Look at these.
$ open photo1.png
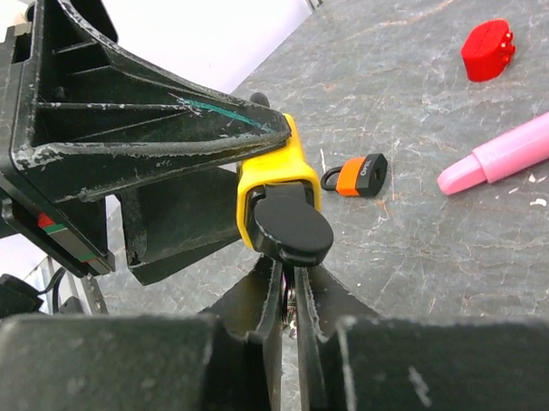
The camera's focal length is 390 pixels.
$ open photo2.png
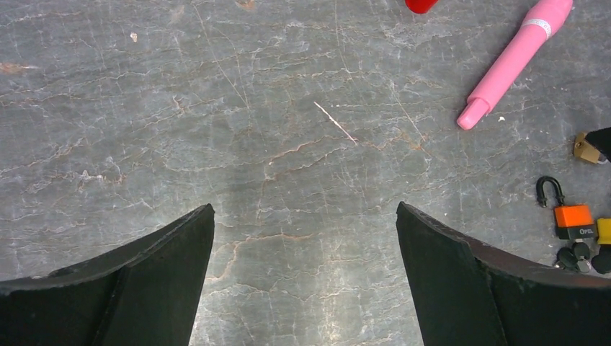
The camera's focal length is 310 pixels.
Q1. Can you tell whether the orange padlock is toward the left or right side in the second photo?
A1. right

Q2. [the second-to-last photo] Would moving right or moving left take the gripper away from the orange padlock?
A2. left

